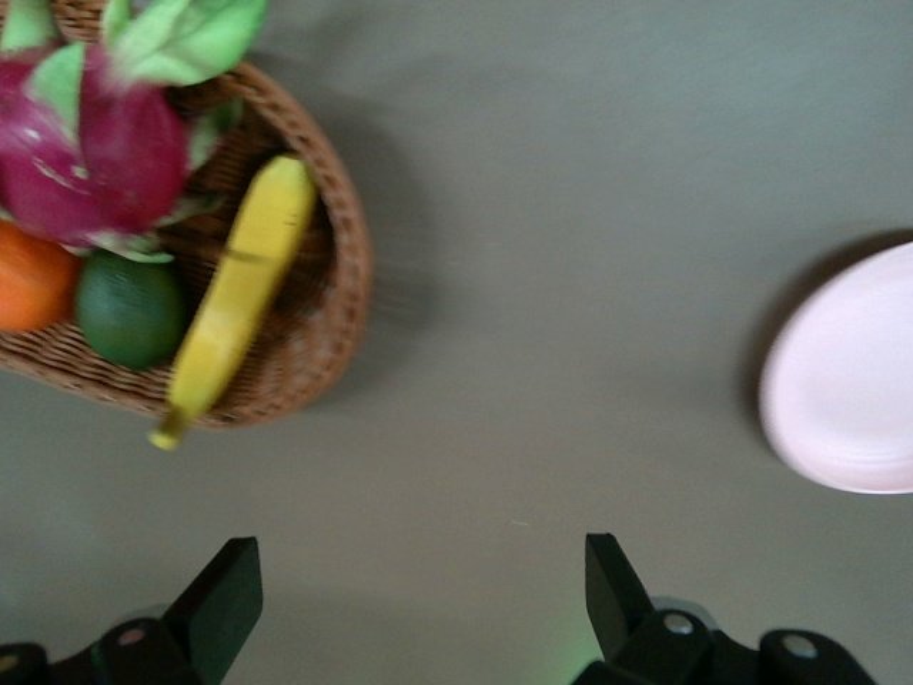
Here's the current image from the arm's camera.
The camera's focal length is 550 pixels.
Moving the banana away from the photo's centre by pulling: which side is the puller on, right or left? Left
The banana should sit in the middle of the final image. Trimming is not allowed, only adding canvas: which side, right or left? Left
